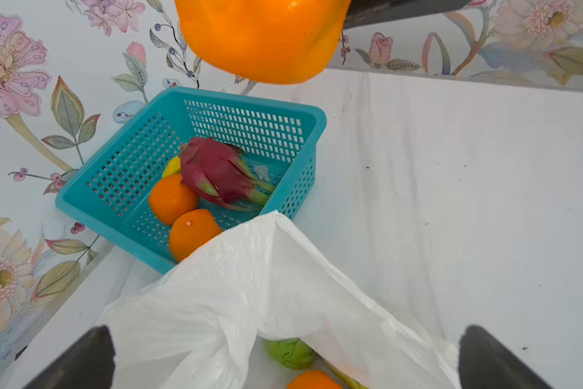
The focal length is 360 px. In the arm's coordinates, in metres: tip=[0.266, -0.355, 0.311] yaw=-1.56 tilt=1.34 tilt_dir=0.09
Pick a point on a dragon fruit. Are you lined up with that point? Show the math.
Dragon fruit: pixel (218, 174)
Going straight down, the gripper lands: below the picture
Offset right in the picture: about -0.164 m
Offset up in the picture: about 0.316 m
Picture right, in the arm's axes = (cos(yaw), sin(yaw)) = (cos(-1.56), sin(-1.56)) = (0.011, -1.000)
Picture up, in the arm's axes = (-sin(yaw), cos(yaw)) = (1.000, 0.011)
Move = offset right * picture right + offset up * picture up = -0.164 * (0.011, -1.000) + 0.316 * (1.000, 0.011) = (0.314, 0.167) m
New position = tip + move = (0.266, -0.355) + (0.314, 0.167) = (0.580, -0.188) m
Length of the move = sqrt(0.314^2 + 0.167^2) = 0.356 m
Lined up (within 0.02 m)? 0.356 >= 0.02, so no
